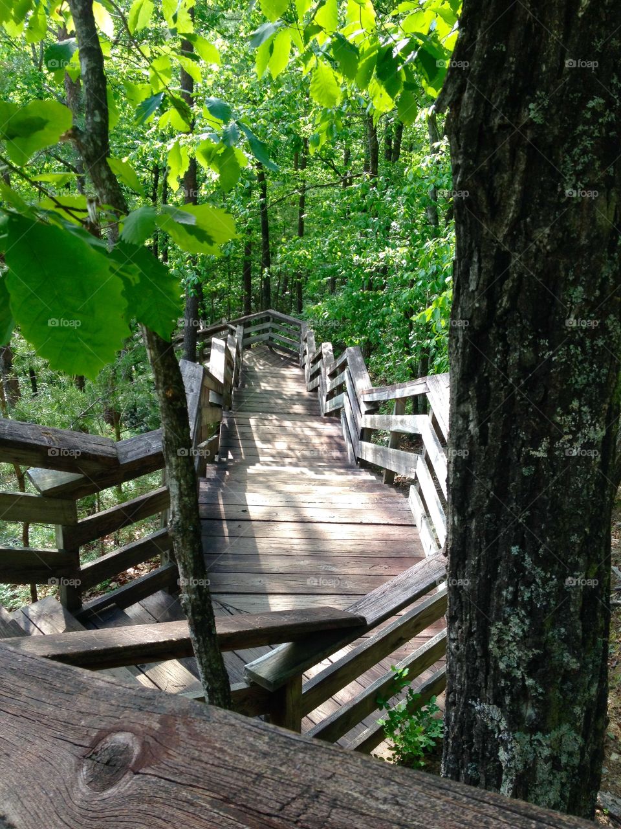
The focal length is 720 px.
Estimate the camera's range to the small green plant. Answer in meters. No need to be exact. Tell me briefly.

Roughly 4.4m from the viewpoint.

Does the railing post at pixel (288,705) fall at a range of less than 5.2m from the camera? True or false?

true

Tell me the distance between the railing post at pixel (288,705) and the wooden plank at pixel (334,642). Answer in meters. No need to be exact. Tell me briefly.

Best guess: 0.4m.

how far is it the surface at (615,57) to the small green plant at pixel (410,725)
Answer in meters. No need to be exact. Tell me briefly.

Roughly 3.7m in a straight line.

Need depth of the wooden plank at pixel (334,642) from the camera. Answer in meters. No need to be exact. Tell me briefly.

Estimated at 3.7m.

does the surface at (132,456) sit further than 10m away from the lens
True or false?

false

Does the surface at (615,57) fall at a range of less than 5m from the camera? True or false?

true

